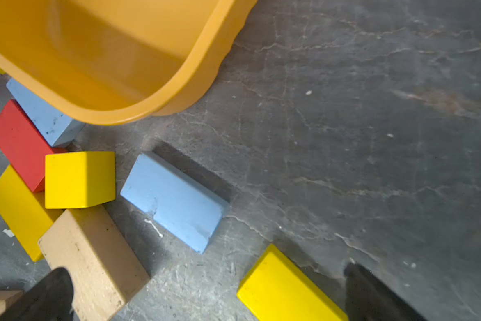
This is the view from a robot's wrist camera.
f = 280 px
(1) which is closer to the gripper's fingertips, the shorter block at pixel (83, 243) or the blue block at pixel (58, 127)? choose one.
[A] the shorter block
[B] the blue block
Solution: [A] the shorter block
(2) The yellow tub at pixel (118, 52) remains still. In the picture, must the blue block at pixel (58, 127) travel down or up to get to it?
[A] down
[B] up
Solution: [B] up
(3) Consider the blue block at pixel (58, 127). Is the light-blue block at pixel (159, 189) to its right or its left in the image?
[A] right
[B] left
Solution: [A] right
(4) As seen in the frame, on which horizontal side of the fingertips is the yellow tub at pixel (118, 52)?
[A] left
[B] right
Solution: [A] left
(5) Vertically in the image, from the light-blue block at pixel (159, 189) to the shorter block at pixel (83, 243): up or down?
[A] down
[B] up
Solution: [A] down
